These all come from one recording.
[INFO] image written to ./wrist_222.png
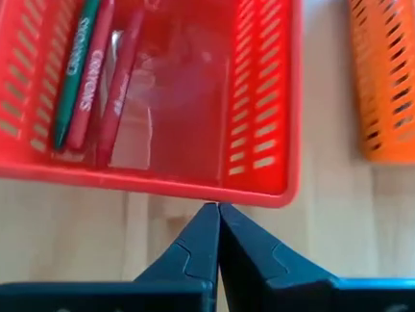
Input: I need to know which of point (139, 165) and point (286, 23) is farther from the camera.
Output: Point (139, 165)
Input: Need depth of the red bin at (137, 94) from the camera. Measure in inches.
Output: 6.3 inches
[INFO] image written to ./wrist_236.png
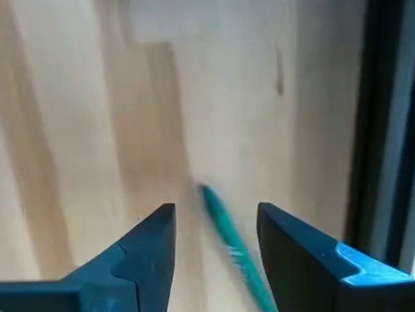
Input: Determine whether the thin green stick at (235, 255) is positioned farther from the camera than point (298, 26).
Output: Yes
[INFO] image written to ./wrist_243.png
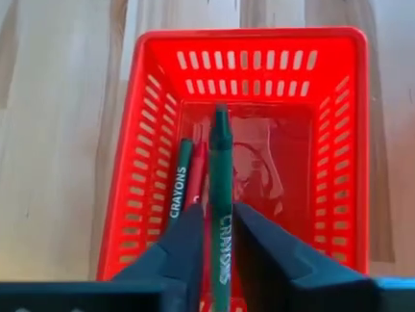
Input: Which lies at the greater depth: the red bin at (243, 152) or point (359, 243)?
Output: The red bin at (243, 152)
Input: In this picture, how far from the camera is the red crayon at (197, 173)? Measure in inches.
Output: 7.7 inches
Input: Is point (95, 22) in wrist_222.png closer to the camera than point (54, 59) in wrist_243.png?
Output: Yes
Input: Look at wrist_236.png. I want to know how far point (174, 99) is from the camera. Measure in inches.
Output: 4.8 inches
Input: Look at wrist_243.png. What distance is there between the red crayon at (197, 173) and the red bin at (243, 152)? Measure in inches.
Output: 1.2 inches
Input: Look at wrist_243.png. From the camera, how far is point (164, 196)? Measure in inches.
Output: 7.7 inches
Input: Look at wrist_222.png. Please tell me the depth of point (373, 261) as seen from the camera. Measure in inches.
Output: 7.0 inches
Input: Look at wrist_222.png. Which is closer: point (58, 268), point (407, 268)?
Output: Point (58, 268)
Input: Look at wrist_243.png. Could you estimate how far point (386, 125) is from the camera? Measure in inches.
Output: 7.5 inches
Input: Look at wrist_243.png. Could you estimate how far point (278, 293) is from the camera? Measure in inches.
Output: 2.5 inches
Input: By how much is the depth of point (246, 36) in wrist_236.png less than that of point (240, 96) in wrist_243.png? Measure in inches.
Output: 3.2 inches
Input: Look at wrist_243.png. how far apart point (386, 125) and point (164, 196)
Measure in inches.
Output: 5.5 inches
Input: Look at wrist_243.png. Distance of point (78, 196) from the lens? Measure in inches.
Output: 8.2 inches
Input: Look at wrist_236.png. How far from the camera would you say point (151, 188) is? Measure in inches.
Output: 5.2 inches
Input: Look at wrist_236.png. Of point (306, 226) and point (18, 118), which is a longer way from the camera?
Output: Point (18, 118)
